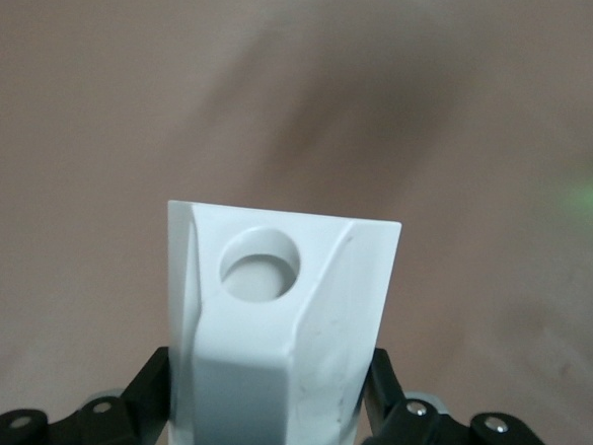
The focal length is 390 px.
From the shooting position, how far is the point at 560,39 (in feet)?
1.98

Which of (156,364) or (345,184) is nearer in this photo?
(156,364)

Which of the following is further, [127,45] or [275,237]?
[127,45]

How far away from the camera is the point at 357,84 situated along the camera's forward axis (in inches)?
20.72

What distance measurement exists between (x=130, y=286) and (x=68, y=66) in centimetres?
26.1

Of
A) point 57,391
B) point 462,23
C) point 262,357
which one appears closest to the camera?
point 262,357

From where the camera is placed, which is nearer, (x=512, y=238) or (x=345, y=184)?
(x=345, y=184)

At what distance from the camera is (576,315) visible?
0.61 m

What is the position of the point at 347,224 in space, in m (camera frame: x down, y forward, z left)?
(0.001, 0.136, -0.018)

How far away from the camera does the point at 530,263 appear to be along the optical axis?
58.9 cm

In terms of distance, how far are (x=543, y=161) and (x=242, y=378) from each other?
63.3 centimetres

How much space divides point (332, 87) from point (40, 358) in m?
0.48

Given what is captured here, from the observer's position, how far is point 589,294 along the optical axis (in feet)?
2.02

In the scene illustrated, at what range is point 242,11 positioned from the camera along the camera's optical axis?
492 millimetres

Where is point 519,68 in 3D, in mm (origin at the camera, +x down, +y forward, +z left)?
(-230, 586, -333)

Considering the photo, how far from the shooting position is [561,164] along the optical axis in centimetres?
60.2

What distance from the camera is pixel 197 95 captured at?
47.8cm

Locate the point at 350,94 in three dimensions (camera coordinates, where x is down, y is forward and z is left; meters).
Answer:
(-0.169, 0.524, -0.071)

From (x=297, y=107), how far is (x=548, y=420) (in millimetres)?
603

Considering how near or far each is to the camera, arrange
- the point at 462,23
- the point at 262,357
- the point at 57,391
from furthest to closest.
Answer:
the point at 462,23, the point at 57,391, the point at 262,357

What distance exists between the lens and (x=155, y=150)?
1.533 feet

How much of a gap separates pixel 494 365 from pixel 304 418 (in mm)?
541
